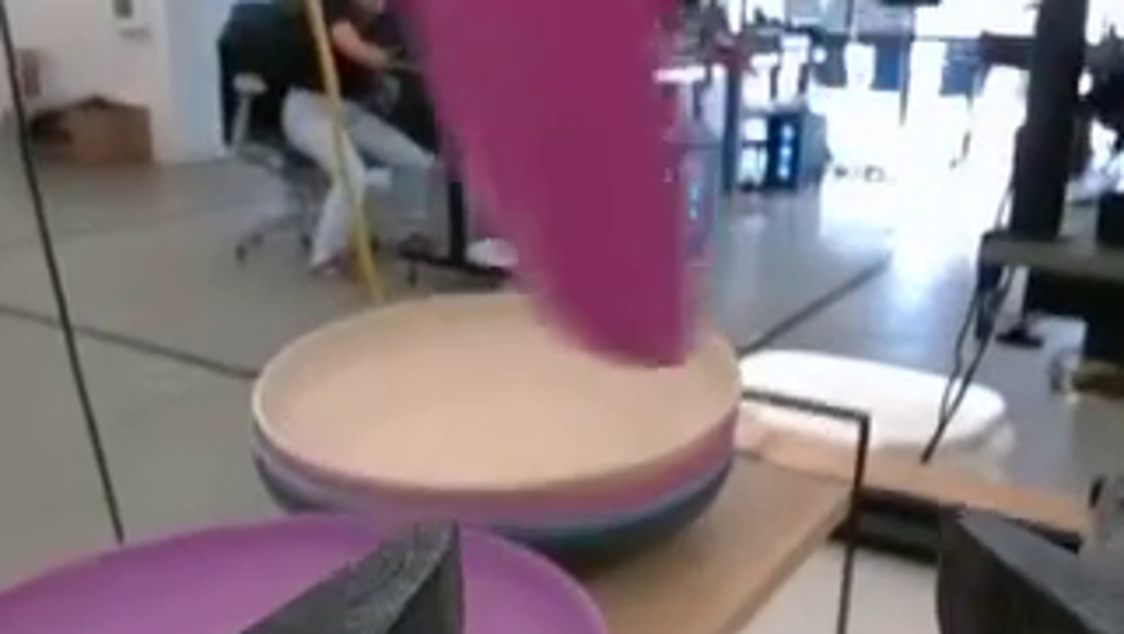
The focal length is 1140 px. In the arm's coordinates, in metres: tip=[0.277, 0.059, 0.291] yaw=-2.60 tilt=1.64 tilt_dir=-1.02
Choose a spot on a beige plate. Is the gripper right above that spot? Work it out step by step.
Beige plate: at (491, 394)
Spot straight below the gripper: below the picture
Error right in the picture ~ -0.065 m
Error up in the picture ~ 0.385 m
Picture right, in the arm's axes = (cos(yaw), sin(yaw)) = (cos(-2.60), sin(-2.60)) = (-0.857, -0.516)
Picture up, in the arm's axes = (-sin(yaw), cos(yaw)) = (0.516, -0.857)
Move = error right * picture right + error up * picture up = -0.065 * (-0.857, -0.516) + 0.385 * (0.516, -0.857) = (0.254, -0.296) m
Goal = tip + move = (0.277, 0.059) + (0.254, -0.296) = (0.531, -0.237) m
Length of the move = sqrt(0.254**2 + (-0.296)**2) = 0.390 m
Lined up (within 0.02 m)? 0.390 >= 0.02, so no
